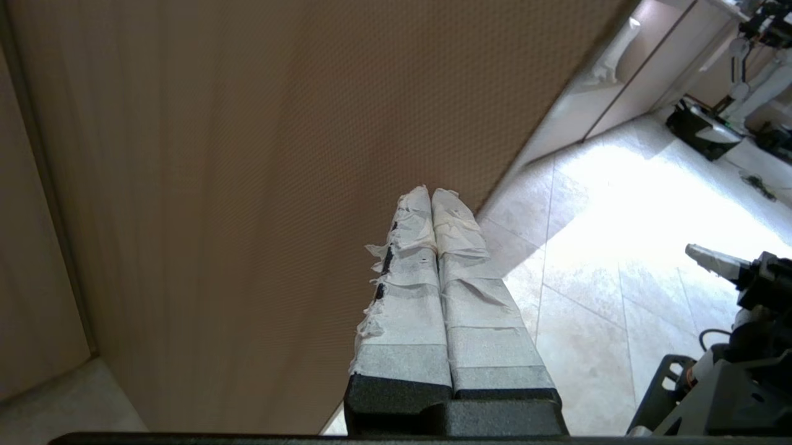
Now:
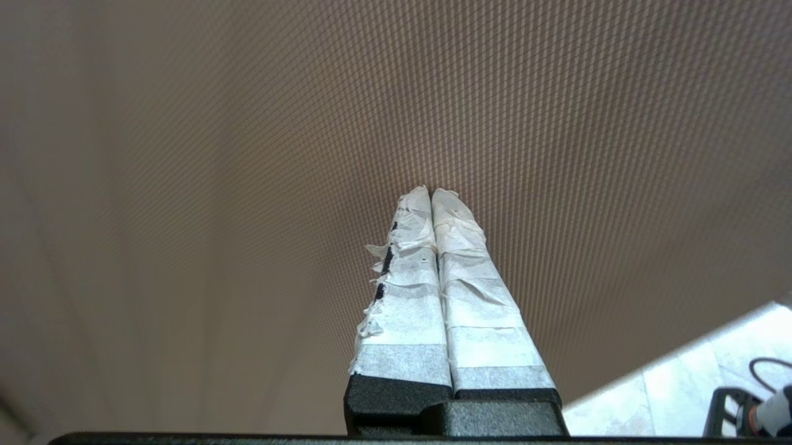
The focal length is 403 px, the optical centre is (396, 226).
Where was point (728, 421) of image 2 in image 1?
[669, 378]
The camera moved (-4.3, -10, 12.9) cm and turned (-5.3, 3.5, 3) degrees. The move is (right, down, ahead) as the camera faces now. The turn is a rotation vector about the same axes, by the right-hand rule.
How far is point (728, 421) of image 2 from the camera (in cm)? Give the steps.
Match in image 1: (669, 378)
Lens distortion: small
With the camera's turn undone = (669, 378) rotated by (5.3, -3.5, -3) degrees = (634, 319)
Shift in y = 319 − 421 = -102 px
Pixels from centre = 319 − 226 = 93 px
Depth = (focal length × move down − pixels from centre × move ahead) / shift = (403 × (-10) − 93 × 12.9) / (-102) = (-4030 − 1199.7) / (-102) = -5229.7 / (-102) = 51.3 cm
